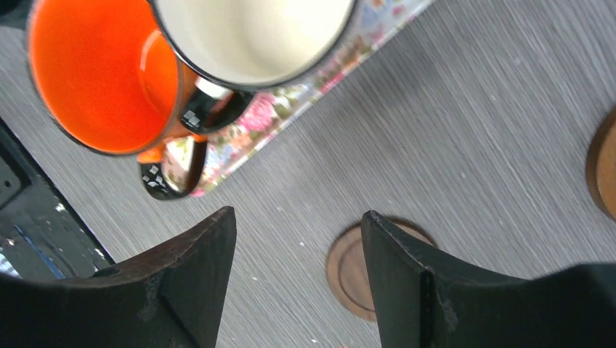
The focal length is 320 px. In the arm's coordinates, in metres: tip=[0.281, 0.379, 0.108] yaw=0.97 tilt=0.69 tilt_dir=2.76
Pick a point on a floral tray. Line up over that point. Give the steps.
Floral tray: at (277, 108)
Spot straight below the gripper: (321, 177)
Gap right in the picture ≈ -0.032 m
Gap up in the picture ≈ 0.051 m
Picture right, in the arm's axes = (cos(yaw), sin(yaw)) = (cos(0.97), sin(0.97)) = (0.565, 0.825)
Picture up, in the arm's axes = (-sin(yaw), cos(yaw)) = (-0.825, 0.565)
Move = gap right × picture right + gap up × picture up = -0.032 × (0.565, 0.825) + 0.051 × (-0.825, 0.565) = (-0.060, 0.002) m
Goal = tip + move = (0.281, 0.379) + (-0.060, 0.002) = (0.221, 0.381) m
Length of the move = √((-0.060)² + 0.002²) = 0.060 m
Lined up already (within 0.02 m)? 0.060 ≥ 0.02, so no
